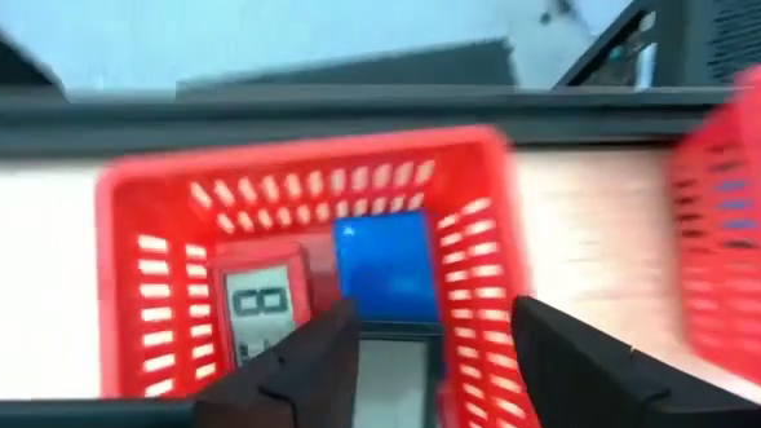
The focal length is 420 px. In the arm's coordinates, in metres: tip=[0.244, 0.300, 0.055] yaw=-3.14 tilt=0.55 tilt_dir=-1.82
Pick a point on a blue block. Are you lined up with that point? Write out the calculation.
Blue block: pixel (385, 264)
Where the gripper would land: (411, 310)
Gap right in the image ~ -0.009 m
Gap up in the image ~ 0.015 m
Image right, in the arm's axes = (cos(yaw), sin(yaw)) = (cos(-3.14), sin(-3.14)) = (-1.000, -0.002)
Image up, in the arm's axes = (-sin(yaw), cos(yaw)) = (0.002, -1.000)
Move = gap right * image right + gap up * image up = -0.009 * (-1.000, -0.002) + 0.015 * (0.002, -1.000) = (0.009, -0.015) m
New position = tip + move = (0.244, 0.300) + (0.009, -0.015) = (0.253, 0.285) m
Distance to move = sqrt(0.009**2 + (-0.015)**2) = 0.017 m
Lined up (within 0.02 m)? 0.017 < 0.02, so yes
